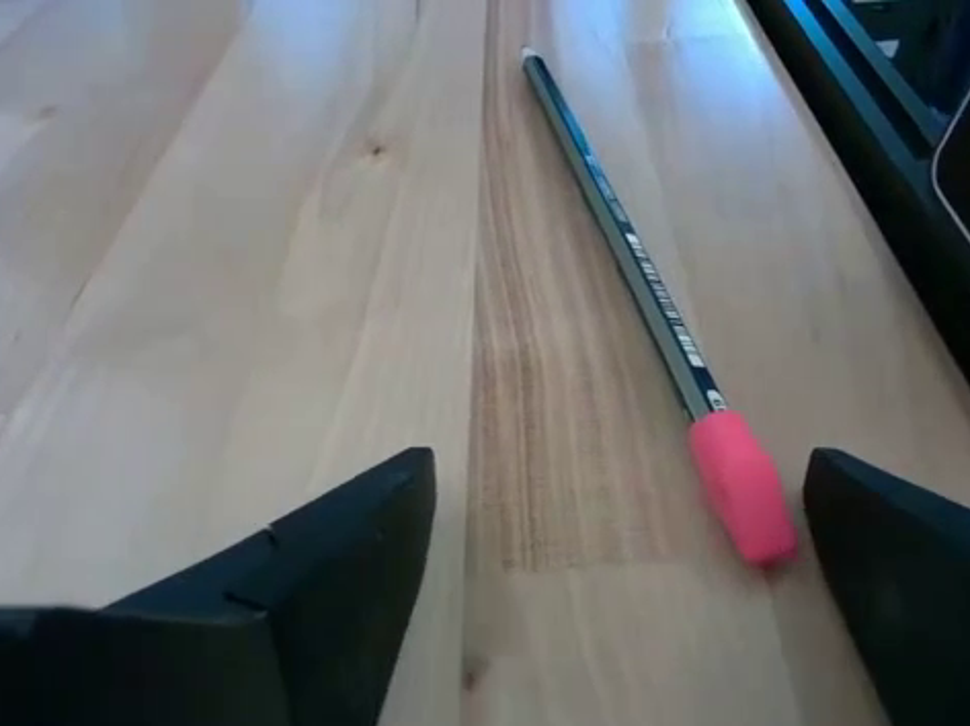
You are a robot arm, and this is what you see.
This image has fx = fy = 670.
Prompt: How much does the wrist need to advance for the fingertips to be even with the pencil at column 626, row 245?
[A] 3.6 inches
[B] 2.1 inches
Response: [B]

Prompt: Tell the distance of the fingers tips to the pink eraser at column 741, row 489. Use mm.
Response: 20 millimetres.

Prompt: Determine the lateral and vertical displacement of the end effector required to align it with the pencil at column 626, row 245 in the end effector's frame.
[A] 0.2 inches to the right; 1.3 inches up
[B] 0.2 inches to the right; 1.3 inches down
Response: [A]

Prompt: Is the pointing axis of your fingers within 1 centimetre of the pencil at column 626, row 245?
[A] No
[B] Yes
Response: [A]

